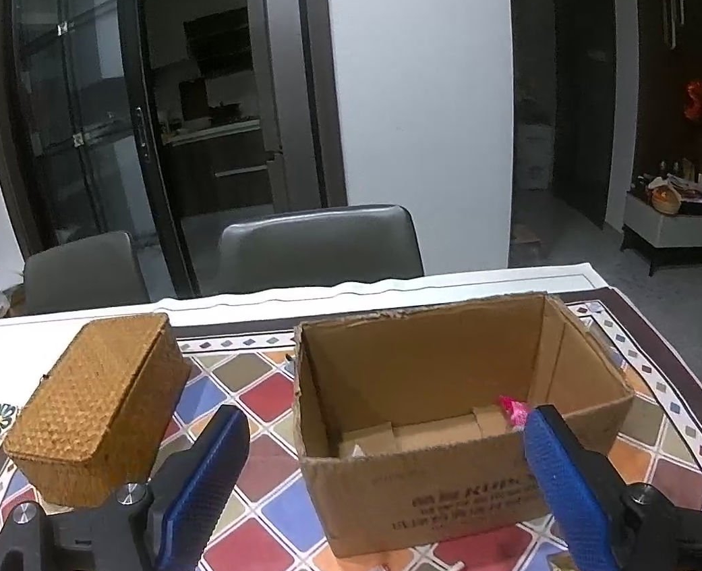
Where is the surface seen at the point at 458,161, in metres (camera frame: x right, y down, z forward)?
(0.364, -0.427, 1.347)

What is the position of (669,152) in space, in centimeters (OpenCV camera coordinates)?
(192.4, -84.7, 189.1)

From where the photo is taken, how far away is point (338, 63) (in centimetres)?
119.1

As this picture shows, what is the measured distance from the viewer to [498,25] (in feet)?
3.621

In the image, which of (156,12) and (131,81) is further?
(156,12)

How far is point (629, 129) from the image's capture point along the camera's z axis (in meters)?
1.982

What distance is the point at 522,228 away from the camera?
2.073 metres

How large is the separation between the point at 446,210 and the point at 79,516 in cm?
145.7

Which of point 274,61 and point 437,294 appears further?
point 274,61

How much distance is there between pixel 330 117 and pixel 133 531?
1.357 m

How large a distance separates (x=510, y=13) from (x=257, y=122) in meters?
2.400

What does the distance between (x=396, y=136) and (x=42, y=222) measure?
1672mm

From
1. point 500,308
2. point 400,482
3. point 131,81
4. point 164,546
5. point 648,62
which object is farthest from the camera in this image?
point 648,62

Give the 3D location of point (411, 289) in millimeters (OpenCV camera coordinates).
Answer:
(100, 6, 679)

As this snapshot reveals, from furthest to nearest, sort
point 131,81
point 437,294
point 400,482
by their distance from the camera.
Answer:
point 131,81 > point 437,294 > point 400,482

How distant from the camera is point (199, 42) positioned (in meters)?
2.905

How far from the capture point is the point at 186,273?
1674mm

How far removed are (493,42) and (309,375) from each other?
1.278 metres

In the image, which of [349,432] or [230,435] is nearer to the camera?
[230,435]

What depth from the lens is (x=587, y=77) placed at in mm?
2404

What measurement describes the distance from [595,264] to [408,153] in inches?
58.84

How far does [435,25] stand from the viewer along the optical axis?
1.118 m

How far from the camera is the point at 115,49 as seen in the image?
48.64 inches
